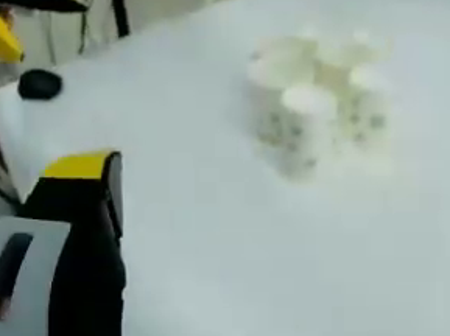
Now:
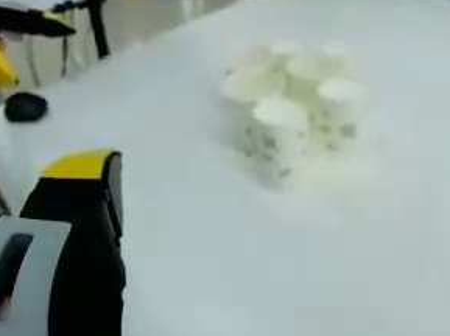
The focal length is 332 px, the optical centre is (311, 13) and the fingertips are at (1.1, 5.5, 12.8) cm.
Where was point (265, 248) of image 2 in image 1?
[284, 241]
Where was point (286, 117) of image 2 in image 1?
[315, 105]
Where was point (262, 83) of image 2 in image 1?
[291, 69]
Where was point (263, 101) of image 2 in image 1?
[292, 88]
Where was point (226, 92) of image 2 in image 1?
[253, 77]
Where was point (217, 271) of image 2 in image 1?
[231, 263]
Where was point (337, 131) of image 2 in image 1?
[366, 121]
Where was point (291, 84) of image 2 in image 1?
[321, 72]
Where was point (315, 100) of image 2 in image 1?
[346, 88]
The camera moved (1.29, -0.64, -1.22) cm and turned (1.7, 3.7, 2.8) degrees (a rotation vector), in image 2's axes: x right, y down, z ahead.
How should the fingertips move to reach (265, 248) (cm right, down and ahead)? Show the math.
Same point in image 1: (284, 241)
Lens distortion: too large to triangulate
Depth ~ 23.4 cm
Right of the camera ~ -4.0 cm
Down from the camera ~ 20.6 cm
Offset = (right, down, depth) - fingertips = (-4.0, 20.6, 23.4) - (1.1, 5.5, 12.8) = (-5.1, 15.1, 10.6) cm
Between the fingers? no
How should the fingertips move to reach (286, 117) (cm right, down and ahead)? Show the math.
Same point in image 1: (315, 105)
Lens distortion: too large to triangulate
Depth ~ 30.4 cm
Right of the camera ~ -2.4 cm
Down from the camera ~ 10.0 cm
Offset = (right, down, depth) - fingertips = (-2.4, 10.0, 30.4) - (1.1, 5.5, 12.8) = (-3.5, 4.5, 17.6) cm
Between the fingers? no
